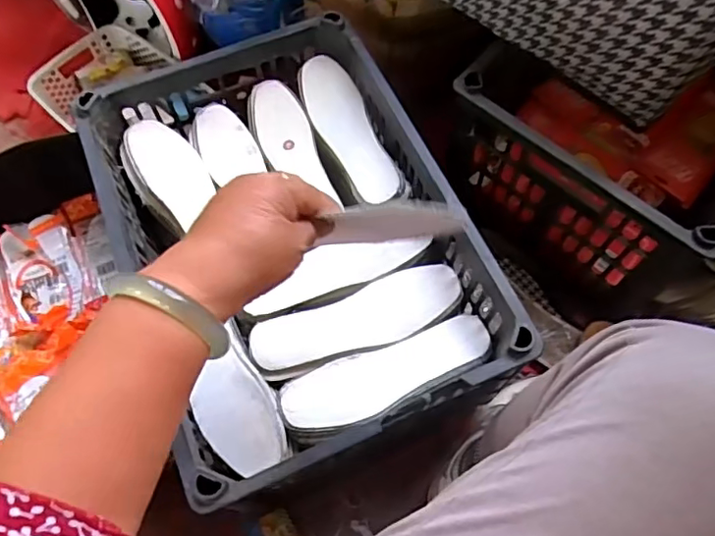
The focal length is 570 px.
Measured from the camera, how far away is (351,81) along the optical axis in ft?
2.368

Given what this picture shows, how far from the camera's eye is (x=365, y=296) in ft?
2.104

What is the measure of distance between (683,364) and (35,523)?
34.5cm

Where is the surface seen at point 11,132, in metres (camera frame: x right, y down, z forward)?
(-0.603, -0.237, 0.993)

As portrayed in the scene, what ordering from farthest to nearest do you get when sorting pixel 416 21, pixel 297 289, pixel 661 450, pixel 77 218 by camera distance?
pixel 77 218, pixel 416 21, pixel 297 289, pixel 661 450

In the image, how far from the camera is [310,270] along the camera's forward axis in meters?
0.647

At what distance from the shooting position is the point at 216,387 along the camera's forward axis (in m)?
0.567

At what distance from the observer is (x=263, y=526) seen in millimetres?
722

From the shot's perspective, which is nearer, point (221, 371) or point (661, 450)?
point (661, 450)

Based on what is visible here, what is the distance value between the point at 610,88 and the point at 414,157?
0.232 metres

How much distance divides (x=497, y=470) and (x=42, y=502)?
247mm

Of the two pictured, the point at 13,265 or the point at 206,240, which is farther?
the point at 13,265

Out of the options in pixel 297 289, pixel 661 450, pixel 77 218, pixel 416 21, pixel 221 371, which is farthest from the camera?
pixel 77 218

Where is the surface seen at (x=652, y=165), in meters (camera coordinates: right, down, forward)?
(0.439, -0.153, 0.848)

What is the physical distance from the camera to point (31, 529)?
25.3cm

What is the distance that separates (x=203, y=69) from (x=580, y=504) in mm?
620

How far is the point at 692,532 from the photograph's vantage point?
30.4 centimetres

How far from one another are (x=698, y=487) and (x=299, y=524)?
54.2 centimetres

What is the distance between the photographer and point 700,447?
30.5 cm

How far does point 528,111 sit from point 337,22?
35.1 centimetres

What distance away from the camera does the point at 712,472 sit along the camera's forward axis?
304mm

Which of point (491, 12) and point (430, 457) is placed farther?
point (430, 457)

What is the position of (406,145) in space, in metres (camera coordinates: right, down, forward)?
(0.056, -0.140, 0.653)
